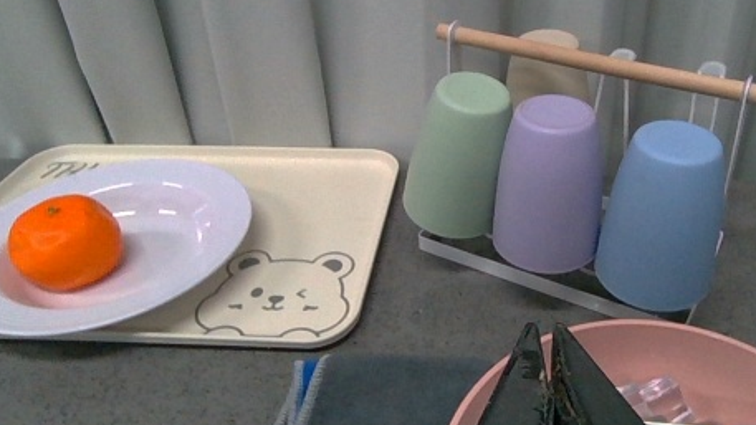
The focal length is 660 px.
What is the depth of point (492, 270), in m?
0.54
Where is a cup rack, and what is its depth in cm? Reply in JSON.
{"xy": [578, 288], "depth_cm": 51.6}
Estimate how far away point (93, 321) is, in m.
0.45
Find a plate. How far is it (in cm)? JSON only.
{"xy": [184, 210], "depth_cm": 60.3}
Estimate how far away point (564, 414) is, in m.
0.08
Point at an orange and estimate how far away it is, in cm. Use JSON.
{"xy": [66, 242], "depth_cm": 49.1}
